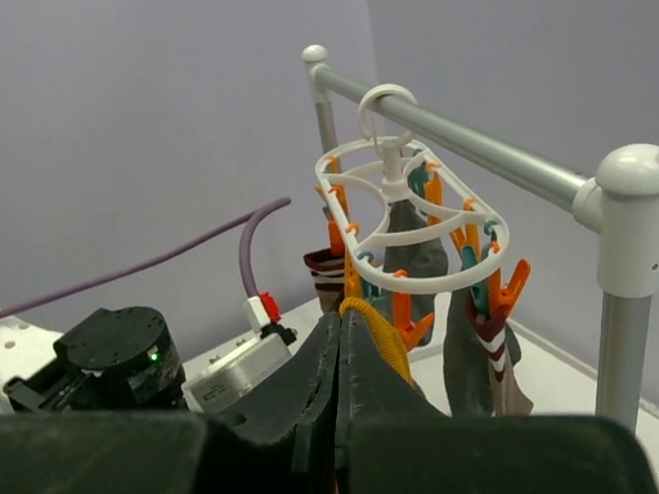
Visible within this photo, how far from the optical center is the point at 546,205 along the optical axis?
0.762 m

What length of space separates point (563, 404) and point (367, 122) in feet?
1.824

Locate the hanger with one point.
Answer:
(393, 179)

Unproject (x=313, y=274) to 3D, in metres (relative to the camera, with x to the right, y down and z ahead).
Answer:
(-0.017, 0.030, 0.552)

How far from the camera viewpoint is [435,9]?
81.0 cm

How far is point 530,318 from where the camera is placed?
890 millimetres

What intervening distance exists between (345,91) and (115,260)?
1.849 feet

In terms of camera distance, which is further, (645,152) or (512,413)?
(512,413)

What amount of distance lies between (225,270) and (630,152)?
87.9 centimetres

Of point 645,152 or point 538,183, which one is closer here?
point 645,152

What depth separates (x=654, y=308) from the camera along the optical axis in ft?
2.163

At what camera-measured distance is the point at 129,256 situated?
90.3 centimetres

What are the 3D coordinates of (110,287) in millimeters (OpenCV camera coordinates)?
(-381, 71, 908)

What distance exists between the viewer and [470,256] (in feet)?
1.379

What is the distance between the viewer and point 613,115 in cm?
60.3

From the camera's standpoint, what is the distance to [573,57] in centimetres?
62.4

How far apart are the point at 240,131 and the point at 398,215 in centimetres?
54.0

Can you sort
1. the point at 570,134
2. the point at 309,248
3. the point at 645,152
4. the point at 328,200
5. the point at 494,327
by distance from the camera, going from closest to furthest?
the point at 645,152
the point at 494,327
the point at 328,200
the point at 570,134
the point at 309,248
